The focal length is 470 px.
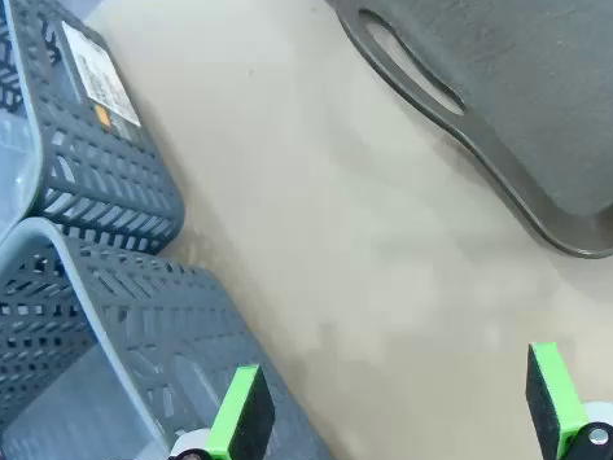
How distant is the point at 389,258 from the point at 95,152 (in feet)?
0.527

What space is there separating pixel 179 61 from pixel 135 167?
0.099 m

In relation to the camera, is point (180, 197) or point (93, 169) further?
point (180, 197)

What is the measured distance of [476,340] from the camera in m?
0.227

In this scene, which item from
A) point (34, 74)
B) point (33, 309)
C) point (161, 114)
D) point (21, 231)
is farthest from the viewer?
point (161, 114)

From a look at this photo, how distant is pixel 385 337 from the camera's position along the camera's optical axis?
24.2 cm

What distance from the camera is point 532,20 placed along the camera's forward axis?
22.9 cm

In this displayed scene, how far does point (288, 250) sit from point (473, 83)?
139mm

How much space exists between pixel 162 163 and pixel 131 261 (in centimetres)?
11.1

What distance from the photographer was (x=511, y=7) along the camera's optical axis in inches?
9.20

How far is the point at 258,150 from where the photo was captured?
278 millimetres

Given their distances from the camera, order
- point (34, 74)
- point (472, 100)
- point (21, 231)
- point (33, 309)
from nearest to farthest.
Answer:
point (21, 231) < point (34, 74) < point (33, 309) < point (472, 100)

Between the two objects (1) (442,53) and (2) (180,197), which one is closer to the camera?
(1) (442,53)

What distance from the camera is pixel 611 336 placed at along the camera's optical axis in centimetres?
20.3

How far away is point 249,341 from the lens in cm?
25.4

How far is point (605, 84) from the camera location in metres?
0.212

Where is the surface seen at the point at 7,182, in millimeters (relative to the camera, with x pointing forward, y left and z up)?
(247, 184, 29)

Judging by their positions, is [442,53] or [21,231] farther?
[442,53]

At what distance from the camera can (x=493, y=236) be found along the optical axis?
0.230 m

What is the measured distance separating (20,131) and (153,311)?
0.565 feet

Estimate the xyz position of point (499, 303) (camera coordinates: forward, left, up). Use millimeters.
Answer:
(225, -98, -38)

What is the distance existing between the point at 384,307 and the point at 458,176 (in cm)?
8.0

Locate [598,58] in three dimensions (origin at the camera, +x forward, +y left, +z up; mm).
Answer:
(215, -160, 97)
